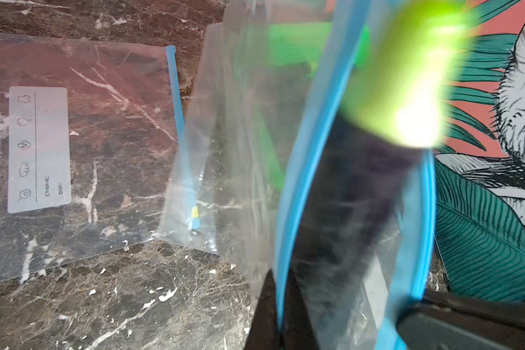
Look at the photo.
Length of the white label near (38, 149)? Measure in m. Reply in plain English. The physical length of the white label near (38, 149) comes to roughly 0.139 meters.
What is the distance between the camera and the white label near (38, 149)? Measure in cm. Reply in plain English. The distance from the camera to the white label near (38, 149) is 28.9 centimeters.
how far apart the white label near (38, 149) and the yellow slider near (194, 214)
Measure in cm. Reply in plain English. The direct distance between the white label near (38, 149) and the yellow slider near (194, 214) works out to 19.2 centimeters.
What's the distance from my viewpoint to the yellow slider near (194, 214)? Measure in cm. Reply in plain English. From the lens, the yellow slider near (194, 214) is about 34.8 centimeters away.
